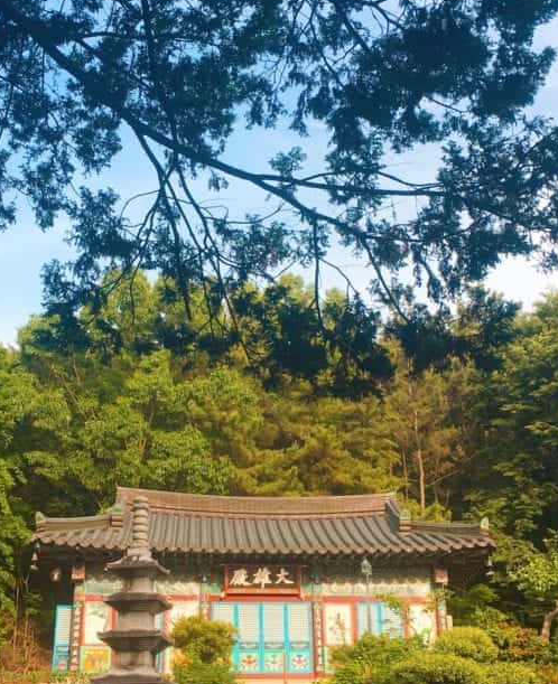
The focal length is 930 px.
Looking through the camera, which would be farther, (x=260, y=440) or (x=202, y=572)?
(x=260, y=440)

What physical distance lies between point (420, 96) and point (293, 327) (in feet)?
5.84

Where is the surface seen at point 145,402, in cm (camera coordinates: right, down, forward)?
(-426, 193, 2943)

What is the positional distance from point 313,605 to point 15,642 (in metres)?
9.47

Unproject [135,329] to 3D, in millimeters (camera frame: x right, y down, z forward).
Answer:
(-1178, -99, 7583)

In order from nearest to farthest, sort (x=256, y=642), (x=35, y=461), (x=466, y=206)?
(x=466, y=206) < (x=256, y=642) < (x=35, y=461)

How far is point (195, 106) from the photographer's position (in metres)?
6.47

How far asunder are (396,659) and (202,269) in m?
14.3

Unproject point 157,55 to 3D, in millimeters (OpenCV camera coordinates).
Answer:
(-822, -1931, 6335)

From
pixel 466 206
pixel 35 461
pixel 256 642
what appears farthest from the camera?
pixel 35 461

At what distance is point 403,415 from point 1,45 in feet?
92.9

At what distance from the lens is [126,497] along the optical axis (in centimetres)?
2473

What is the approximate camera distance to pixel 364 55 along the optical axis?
629 centimetres

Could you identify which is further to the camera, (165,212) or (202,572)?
(202,572)

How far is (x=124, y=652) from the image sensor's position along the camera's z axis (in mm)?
12425

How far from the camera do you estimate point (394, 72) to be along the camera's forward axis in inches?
242

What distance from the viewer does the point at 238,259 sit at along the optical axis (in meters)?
6.81

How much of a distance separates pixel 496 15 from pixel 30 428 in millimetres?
25995

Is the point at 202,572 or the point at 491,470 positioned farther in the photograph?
the point at 491,470

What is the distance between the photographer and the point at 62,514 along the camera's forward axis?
29420 mm

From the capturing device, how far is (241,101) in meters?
6.61

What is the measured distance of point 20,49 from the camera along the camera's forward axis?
6.51 meters

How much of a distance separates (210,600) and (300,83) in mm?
17985
